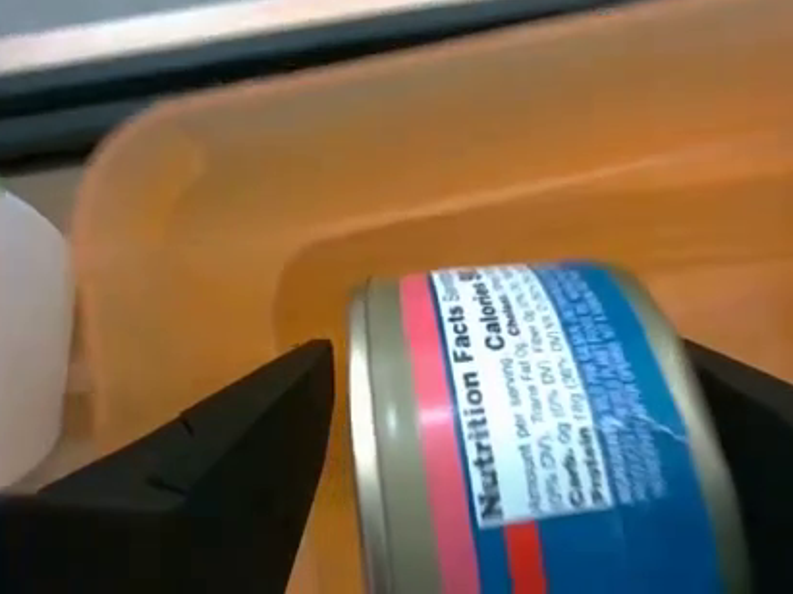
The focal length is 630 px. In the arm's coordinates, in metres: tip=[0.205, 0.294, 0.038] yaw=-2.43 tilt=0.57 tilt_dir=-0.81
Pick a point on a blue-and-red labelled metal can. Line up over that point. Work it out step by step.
Blue-and-red labelled metal can: at (543, 477)
Where the gripper would land: (501, 361)
Error right in the image ≈ 0.003 m
Error up in the image ≈ -0.015 m
Image right, in the arm's axes = (cos(yaw), sin(yaw)) = (cos(-2.43), sin(-2.43)) = (-0.757, -0.653)
Image up, in the arm's axes = (-sin(yaw), cos(yaw)) = (0.653, -0.757)
Move = error right × image right + error up × image up = 0.003 × (-0.757, -0.653) + (-0.015) × (0.653, -0.757) = (-0.012, 0.009) m
New position = tip + move = (0.205, 0.294) + (-0.012, 0.009) = (0.193, 0.303) m
Length of the move = √((-0.012)² + 0.009²) = 0.015 m
Already lined up (within 0.02 m)? 0.015 < 0.02, so yes
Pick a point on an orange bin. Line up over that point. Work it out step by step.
Orange bin: at (757, 139)
Where the gripper would land: (501, 361)
Error right in the image ≈ 0.069 m
Error up in the image ≈ 0.058 m
Image right, in the arm's axes = (cos(yaw), sin(yaw)) = (cos(-2.43), sin(-2.43)) = (-0.757, -0.653)
Image up, in the arm's axes = (-sin(yaw), cos(yaw)) = (0.653, -0.757)
Move = error right × image right + error up × image up = 0.069 × (-0.757, -0.653) + 0.058 × (0.653, -0.757) = (-0.014, -0.089) m
New position = tip + move = (0.205, 0.294) + (-0.014, -0.089) = (0.191, 0.205) m
Length of the move = √((-0.014)² + (-0.089)²) = 0.090 m
Already lined up (within 0.02 m)? 0.090 ≥ 0.02, so no
